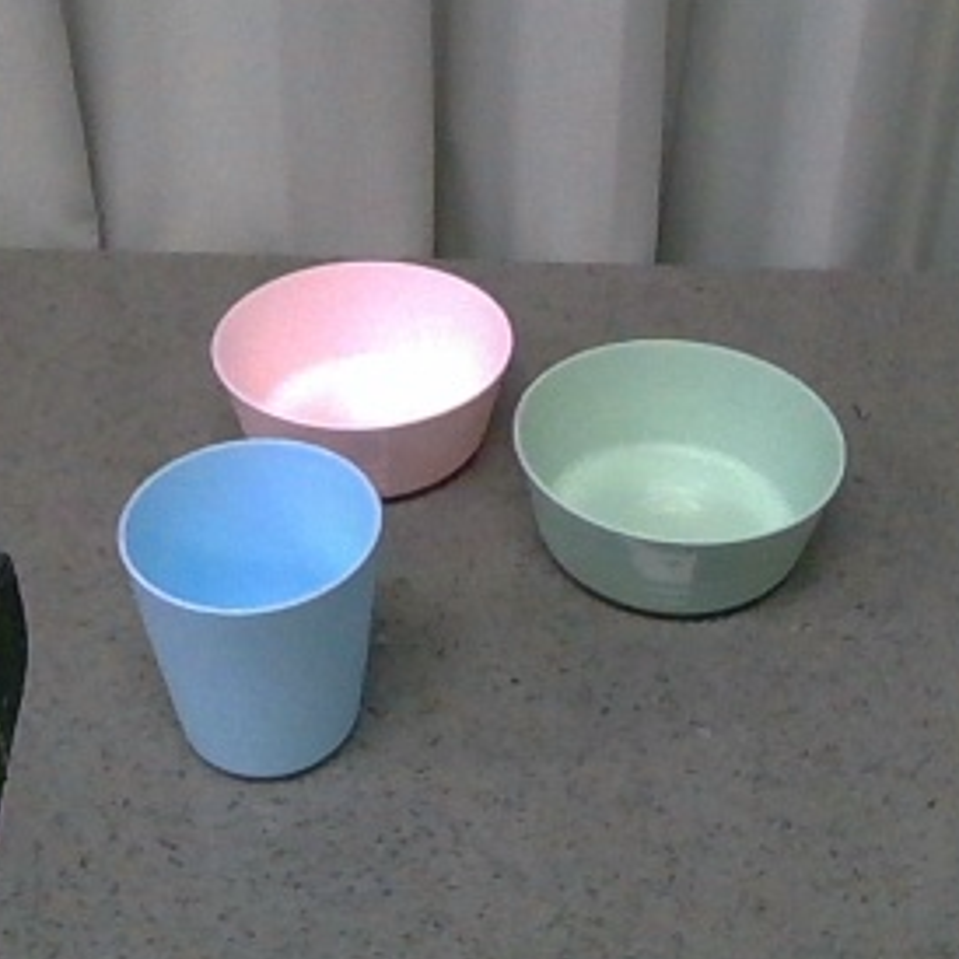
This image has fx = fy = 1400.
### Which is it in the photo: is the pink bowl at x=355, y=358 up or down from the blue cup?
up

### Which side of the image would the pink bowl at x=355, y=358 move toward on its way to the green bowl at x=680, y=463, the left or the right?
right

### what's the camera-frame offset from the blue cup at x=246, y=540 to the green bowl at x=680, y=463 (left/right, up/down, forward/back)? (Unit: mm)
right 157 millimeters / up 12 millimeters / forward 101 millimeters

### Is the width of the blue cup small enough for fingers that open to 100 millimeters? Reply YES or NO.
YES

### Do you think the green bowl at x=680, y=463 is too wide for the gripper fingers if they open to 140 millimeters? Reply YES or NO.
NO

